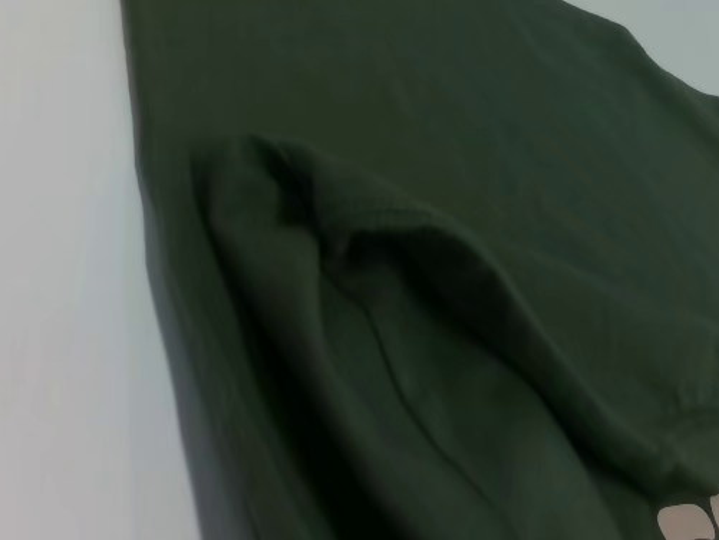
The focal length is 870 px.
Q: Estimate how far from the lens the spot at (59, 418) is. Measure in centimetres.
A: About 18.6 cm
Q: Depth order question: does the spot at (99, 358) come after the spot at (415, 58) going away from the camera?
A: No
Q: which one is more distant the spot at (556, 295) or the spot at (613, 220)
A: The spot at (613, 220)
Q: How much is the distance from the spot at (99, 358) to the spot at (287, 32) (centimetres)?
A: About 17.6 cm
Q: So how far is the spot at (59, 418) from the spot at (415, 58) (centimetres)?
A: About 25.7 cm
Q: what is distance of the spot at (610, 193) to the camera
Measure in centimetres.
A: About 44.1 cm
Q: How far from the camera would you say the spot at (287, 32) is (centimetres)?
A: About 33.4 cm
